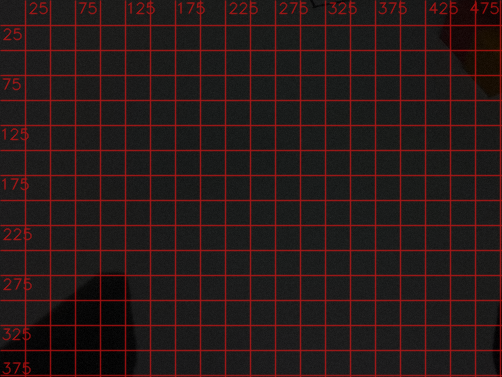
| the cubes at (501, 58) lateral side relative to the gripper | Right |
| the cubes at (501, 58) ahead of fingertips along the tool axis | 33.4 cm |
